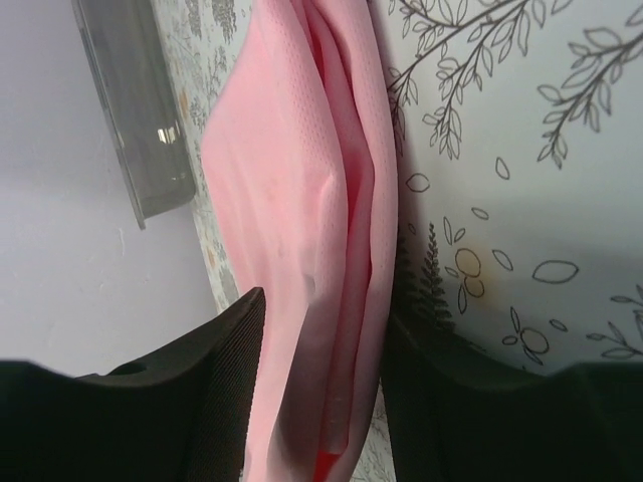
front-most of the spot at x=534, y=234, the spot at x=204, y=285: spot at x=534, y=234
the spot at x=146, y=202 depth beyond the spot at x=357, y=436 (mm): 430
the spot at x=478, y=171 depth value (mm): 91
